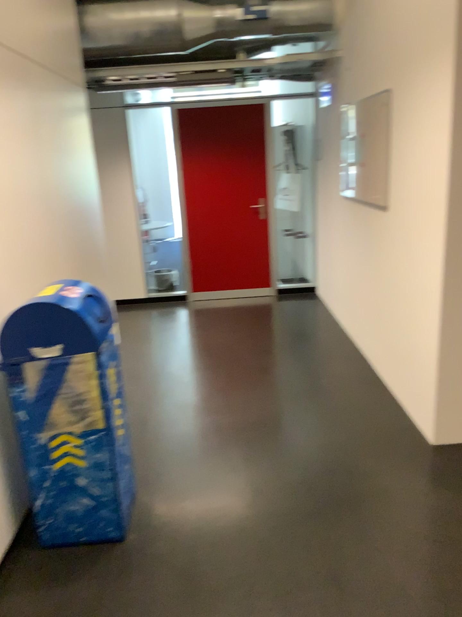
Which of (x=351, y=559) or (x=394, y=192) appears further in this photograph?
(x=394, y=192)

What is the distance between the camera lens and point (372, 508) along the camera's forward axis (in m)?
2.31

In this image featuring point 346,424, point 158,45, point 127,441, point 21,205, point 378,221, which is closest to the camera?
point 21,205

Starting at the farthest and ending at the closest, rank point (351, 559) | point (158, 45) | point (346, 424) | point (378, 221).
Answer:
1. point (158, 45)
2. point (378, 221)
3. point (346, 424)
4. point (351, 559)

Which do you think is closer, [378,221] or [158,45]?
[378,221]

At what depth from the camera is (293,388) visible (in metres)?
3.55

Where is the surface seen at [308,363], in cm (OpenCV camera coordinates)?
(60, 48, 394)

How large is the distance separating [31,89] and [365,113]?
196 cm

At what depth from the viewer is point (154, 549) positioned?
2.14 metres

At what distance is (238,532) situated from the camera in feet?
7.25

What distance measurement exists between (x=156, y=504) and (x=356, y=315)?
216cm

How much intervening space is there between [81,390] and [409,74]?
240 centimetres

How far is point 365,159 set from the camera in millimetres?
3209

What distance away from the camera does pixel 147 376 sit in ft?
12.8

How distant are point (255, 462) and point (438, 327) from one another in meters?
1.18

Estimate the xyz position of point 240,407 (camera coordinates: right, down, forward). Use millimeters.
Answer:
(69, 689, 3322)

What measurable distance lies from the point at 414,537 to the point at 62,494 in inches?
58.1

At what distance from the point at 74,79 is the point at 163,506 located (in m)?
2.96

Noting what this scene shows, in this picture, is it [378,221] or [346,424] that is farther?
[378,221]

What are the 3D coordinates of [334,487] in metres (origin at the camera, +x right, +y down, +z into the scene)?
(0.51, 0.90, 2.47)

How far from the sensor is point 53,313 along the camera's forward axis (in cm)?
201

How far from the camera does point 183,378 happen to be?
3.82 m

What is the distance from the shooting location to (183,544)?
7.07ft
